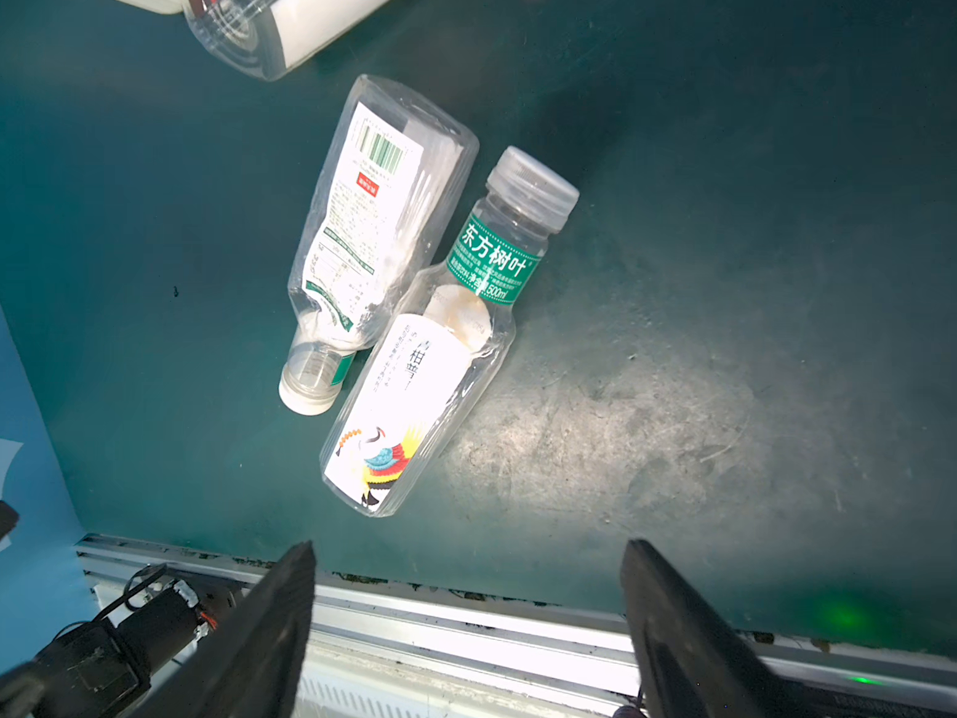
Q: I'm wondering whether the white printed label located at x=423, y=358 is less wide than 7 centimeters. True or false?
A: True
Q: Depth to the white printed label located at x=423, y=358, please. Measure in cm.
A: ~20.1 centimeters
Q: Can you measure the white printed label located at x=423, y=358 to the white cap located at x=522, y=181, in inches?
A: ~3.5 inches
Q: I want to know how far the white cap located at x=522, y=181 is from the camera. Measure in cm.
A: ~17.7 centimeters
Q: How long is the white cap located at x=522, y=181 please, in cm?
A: ~3.7 centimeters
